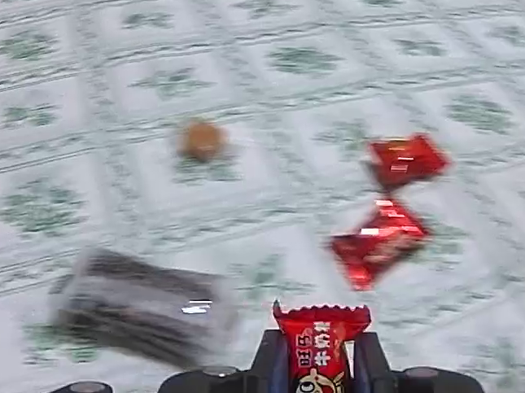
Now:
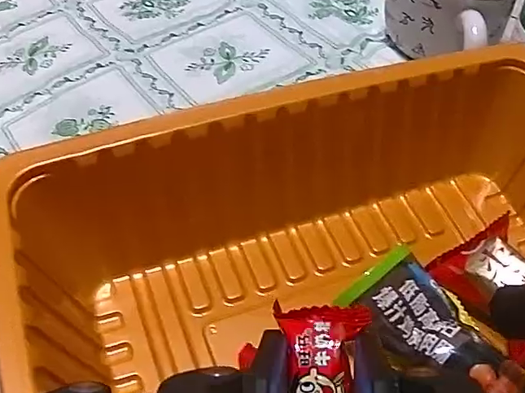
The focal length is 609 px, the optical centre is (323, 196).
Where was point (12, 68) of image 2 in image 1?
[497, 38]
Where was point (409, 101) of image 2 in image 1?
out of view
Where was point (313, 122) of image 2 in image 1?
out of view
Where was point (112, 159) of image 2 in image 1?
out of view
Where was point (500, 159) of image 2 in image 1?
out of view
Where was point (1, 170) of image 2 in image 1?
out of view
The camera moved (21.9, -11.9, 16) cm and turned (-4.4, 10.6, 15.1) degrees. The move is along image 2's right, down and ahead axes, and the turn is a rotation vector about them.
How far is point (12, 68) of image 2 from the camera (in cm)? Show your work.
In image 1: (497, 38)
Lens distortion: too large to triangulate
Estimated depth ≈ 35.5 cm
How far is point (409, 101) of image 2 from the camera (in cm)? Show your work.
In image 1: out of view, so can't triangulate
Estimated depth ≈ 28.0 cm
